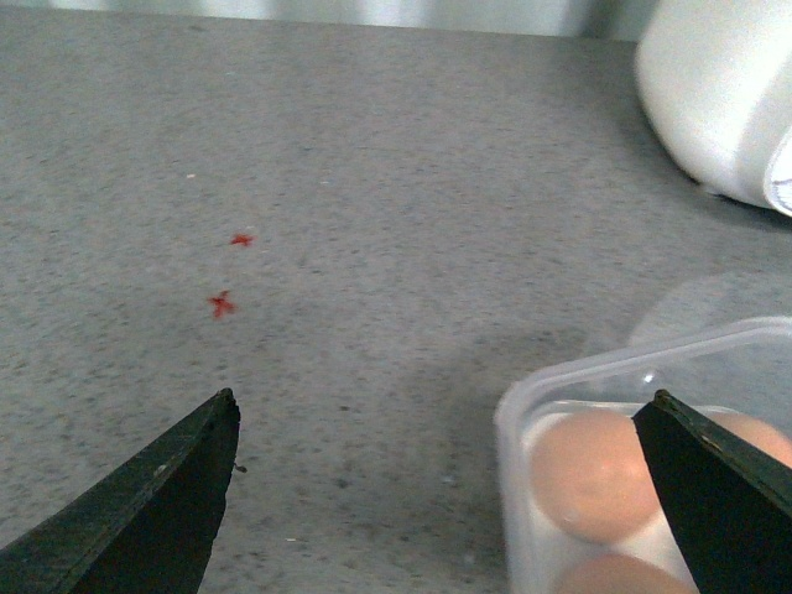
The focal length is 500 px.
**Question:** Sweeping sideways from the photo's centre, which direction gets you to the egg at pixel <592, 488> before you hit the edge, right or left?
**Answer:** right

**Question:** From the camera's view, to which side is the gripper displaced from the egg at pixel <592, 488>, right or left?
**Answer:** left

